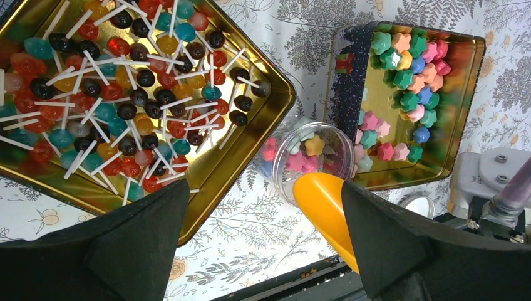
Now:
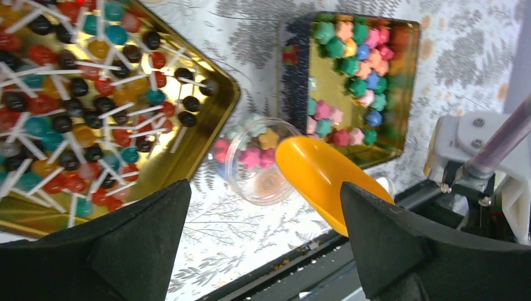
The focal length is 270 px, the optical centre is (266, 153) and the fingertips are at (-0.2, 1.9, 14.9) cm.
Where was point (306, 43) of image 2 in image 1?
[365, 52]
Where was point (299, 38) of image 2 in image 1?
[356, 47]
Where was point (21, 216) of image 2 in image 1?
[83, 192]
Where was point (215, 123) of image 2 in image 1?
[266, 124]
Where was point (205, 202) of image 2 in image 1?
[244, 200]
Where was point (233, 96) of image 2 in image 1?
[286, 99]
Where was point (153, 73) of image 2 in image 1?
[213, 70]
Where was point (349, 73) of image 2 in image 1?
[402, 86]
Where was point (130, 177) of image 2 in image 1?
[179, 168]
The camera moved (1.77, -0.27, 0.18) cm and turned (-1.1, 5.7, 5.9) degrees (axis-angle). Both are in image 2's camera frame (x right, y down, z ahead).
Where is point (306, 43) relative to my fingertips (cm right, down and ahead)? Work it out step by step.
In image 1: (365, 52)
Lens distortion: small
Corrected for the turn = (365, 52) rotated by (1.1, -5.7, -5.9) degrees = (325, 41)
Disparity in x = 325 - 306 = 19 px
Pixels from centre = 325 - 266 = 59 px
Depth = (focal length · move right - pixels from centre · move ahead) / disparity = (270 · 1.77 - 59 · 0.18) / 19 = (477.9 - 10.62) / 19 = 467.28 / 19 = 24.6 cm
Right of the camera = (x - centre x) · depth / focal length = (306 - 266) · 24.6 / 270 = 3.6 cm
Down from the camera = (y - centre y) · depth / focal length = (43 - 153) · 24.6 / 270 = -10.0 cm
From the fingertips = (right, down, depth) - fingertips = (3.6, -10.0, 24.6) - (-0.2, 1.9, 14.9) = (3.8, -11.9, 9.7) cm
Between the fingers? no
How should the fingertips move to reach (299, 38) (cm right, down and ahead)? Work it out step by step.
In image 1: (356, 47)
Lens distortion: small, but the point shifts too little to triangulate reliably
Depth by eye ≈ 25.4 cm
Right of the camera = (x - centre x) · depth / focal length = (299 - 266) · 25.4 / 270 = 3.1 cm
Down from the camera = (y - centre y) · depth / focal length = (38 - 153) · 25.4 / 270 = -10.8 cm
From the fingertips = (right, down, depth) - fingertips = (3.1, -10.8, 25.4) - (-0.2, 1.9, 14.9) = (3.3, -12.7, 10.5) cm
Between the fingers? no
